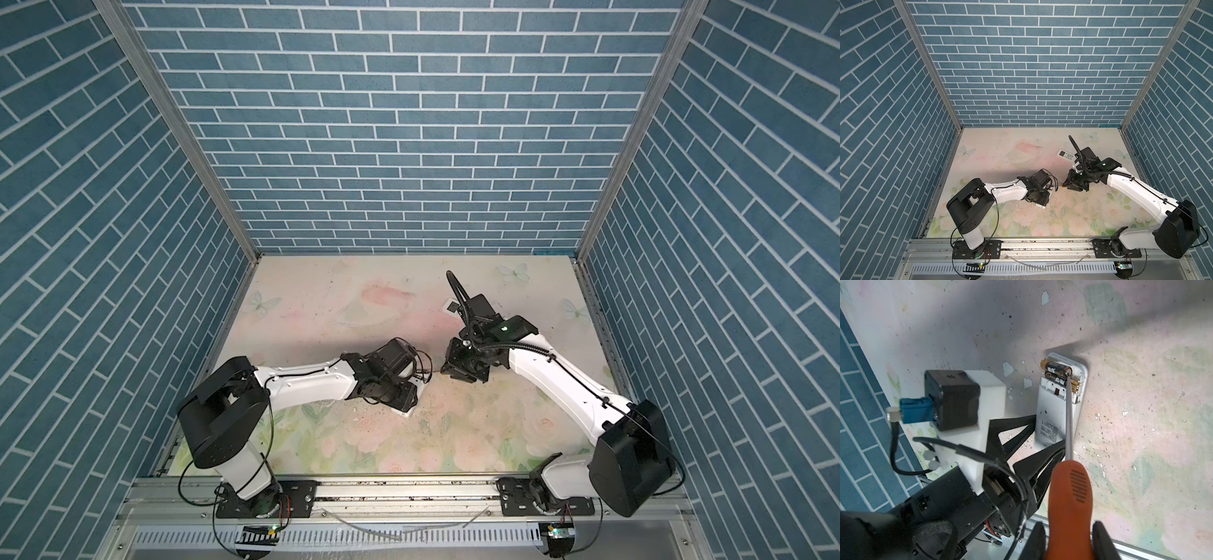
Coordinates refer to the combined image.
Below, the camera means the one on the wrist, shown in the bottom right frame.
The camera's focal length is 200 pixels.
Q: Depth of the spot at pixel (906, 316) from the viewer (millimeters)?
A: 388 millimeters
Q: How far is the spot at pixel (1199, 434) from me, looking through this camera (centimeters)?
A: 14.8 centimeters
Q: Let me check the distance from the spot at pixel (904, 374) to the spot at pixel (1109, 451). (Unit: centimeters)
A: 46.3 centimeters
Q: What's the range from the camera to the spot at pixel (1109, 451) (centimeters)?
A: 21.7 centimeters
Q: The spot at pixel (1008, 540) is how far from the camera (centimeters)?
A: 48.4 centimeters
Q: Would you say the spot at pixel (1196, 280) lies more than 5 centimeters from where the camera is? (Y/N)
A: Y
